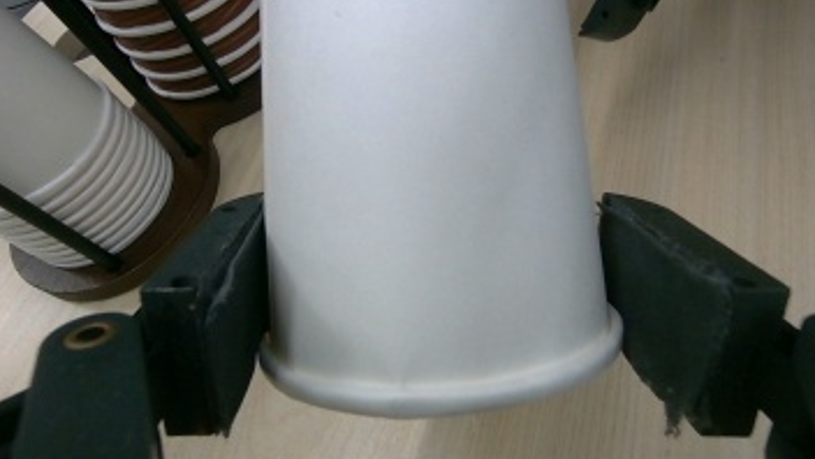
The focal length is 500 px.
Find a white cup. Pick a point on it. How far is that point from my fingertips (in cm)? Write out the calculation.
Where the fingertips would meet: pixel (438, 223), depth ≈ 11.4 cm
White cup: pixel (445, 316), depth ≈ 6.9 cm
Forward = object depth - fingertip depth = 6.9 - 11.4 = -4.5 cm
Right of the fingertips ≈ -0.3 cm
Down from the fingertips ≈ 1.0 cm
Total distance = √(forward² + right² + down²) = √((-4.5)² + (-0.3)² + 1.0²) = 4.6 cm
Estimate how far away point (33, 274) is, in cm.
22.7
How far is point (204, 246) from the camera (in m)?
0.075
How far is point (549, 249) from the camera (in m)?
0.074
